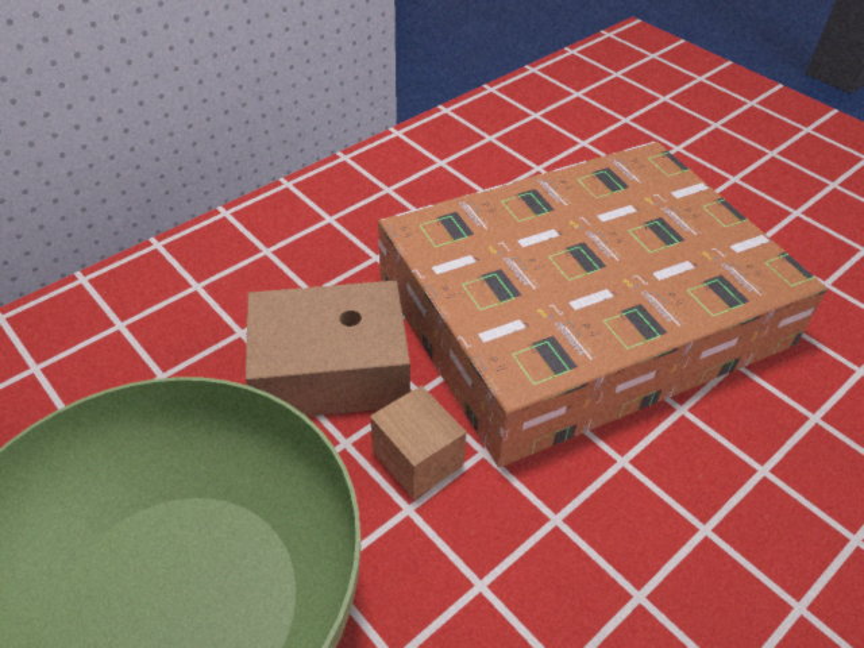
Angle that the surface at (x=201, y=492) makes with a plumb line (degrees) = 53
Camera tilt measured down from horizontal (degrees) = 47
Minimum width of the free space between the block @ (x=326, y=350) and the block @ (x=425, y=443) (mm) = 10
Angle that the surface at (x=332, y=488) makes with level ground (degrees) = 73
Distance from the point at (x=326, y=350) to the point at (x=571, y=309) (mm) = 121
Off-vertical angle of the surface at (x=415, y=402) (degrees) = 90
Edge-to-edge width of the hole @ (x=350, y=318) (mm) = 11
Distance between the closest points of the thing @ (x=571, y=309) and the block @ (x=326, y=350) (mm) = 5
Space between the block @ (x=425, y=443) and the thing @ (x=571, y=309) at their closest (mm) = 14
